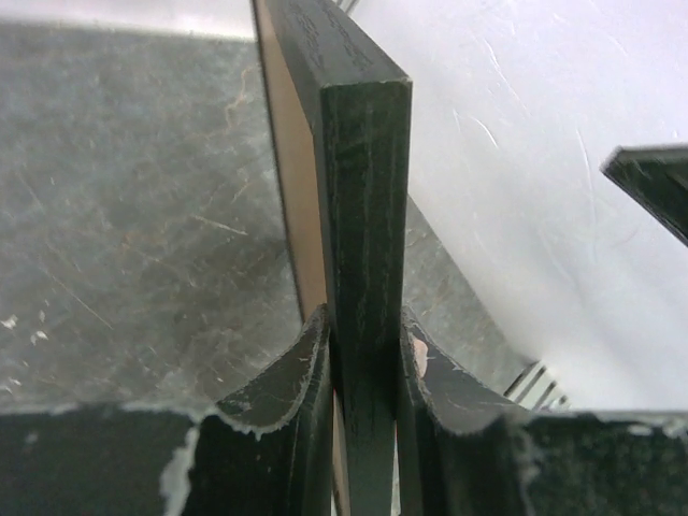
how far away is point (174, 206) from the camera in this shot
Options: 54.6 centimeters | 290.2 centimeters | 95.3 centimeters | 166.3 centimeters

54.6 centimeters

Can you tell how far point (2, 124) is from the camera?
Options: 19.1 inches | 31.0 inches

19.1 inches

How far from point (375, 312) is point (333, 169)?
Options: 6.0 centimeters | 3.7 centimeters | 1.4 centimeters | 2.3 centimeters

3.7 centimeters

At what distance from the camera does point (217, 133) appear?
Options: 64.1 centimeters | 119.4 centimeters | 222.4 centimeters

64.1 centimeters

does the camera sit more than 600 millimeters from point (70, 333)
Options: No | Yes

No

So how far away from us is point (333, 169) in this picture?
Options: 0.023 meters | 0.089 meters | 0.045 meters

0.089 meters

